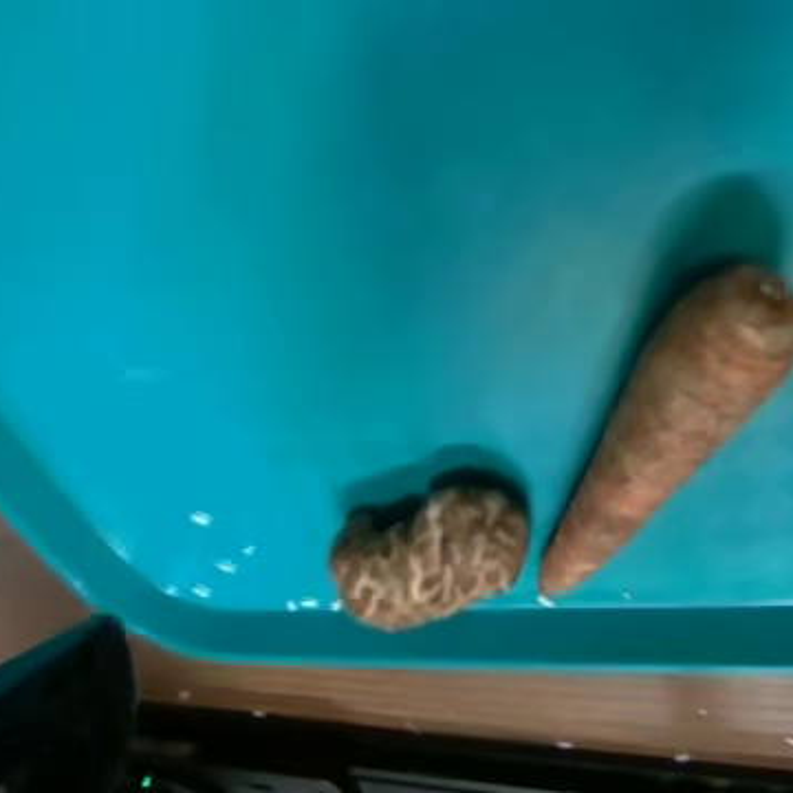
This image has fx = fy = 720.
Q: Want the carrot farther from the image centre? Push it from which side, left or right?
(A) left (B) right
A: A
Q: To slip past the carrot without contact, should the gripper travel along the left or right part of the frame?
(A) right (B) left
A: B
